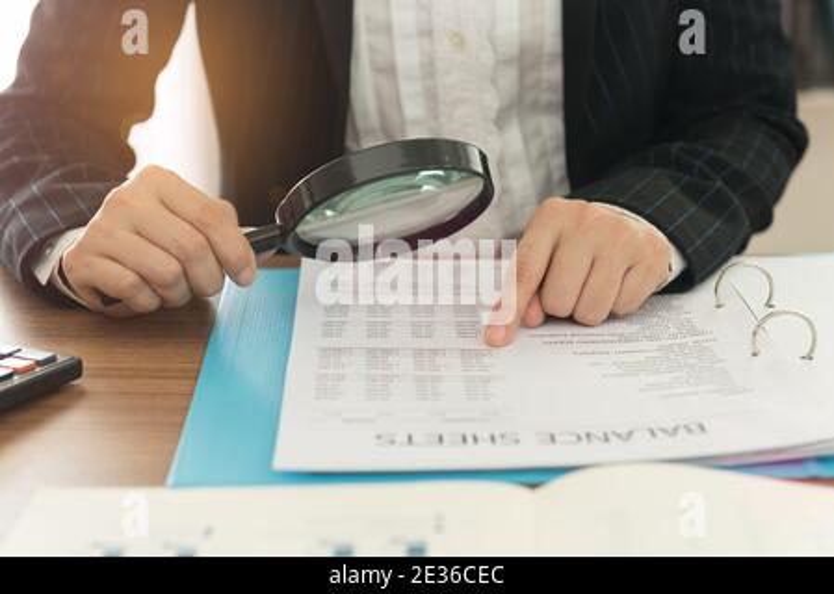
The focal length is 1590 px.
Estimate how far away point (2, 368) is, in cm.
75.5
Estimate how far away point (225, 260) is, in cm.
82.6
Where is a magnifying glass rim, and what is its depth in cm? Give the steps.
Location: (379, 171)
Edges: (279, 205), (487, 164)
Apparent size = sqrt((487 - 279)^2 + (205 - 164)^2) = 212 px
Physical size ≈ 10.4 cm
Distance = focal length * physical size / apparent size = 1590 * 10.4 / 212 = 78.0 cm
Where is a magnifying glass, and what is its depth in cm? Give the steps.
Location: (381, 201)
Edges: (103, 297), (489, 171)
Apparent size = sqrt((489 - 103)^2 + (297 - 171)^2) = 406 px
Physical size ≈ 20.3 cm
Distance = focal length * physical size / apparent size = 1590 * 20.3 / 406 = 79.5 cm
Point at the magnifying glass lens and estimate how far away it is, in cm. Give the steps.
Location: (392, 206)
Edges: (296, 229), (483, 182)
Apparent size = sqrt((483 - 296)^2 + (229 - 182)^2) = 193 px
Physical size ≈ 9.8 cm
Distance = focal length * physical size / apparent size = 1590 * 9.8 / 193 = 80.7 cm
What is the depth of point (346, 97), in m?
1.066
